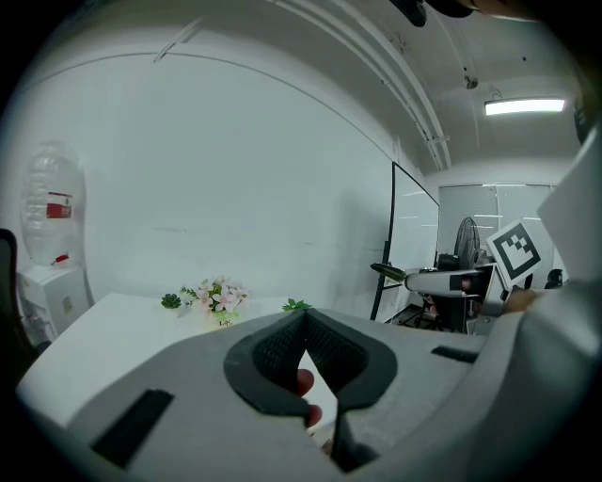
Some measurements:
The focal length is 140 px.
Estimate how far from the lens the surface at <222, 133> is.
roughly 57.4 cm
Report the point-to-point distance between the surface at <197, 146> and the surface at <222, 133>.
roughly 14.8 cm
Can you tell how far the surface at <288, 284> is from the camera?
roughly 83.4 cm
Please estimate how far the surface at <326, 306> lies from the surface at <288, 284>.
roughly 41.3 cm
